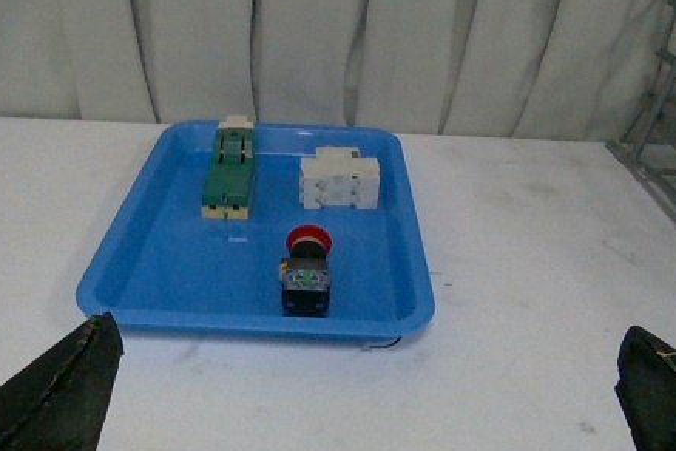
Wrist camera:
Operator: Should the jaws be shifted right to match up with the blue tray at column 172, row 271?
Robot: No
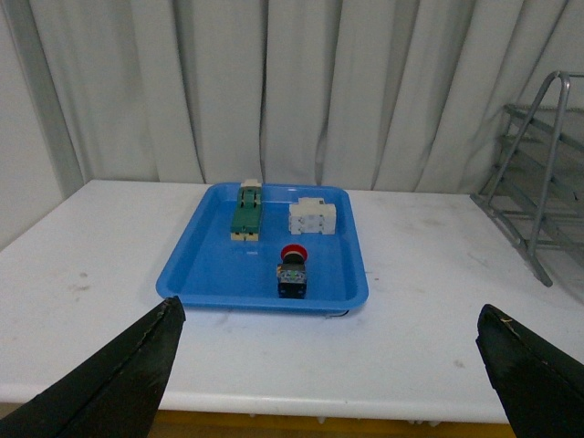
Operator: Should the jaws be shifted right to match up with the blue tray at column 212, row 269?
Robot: No
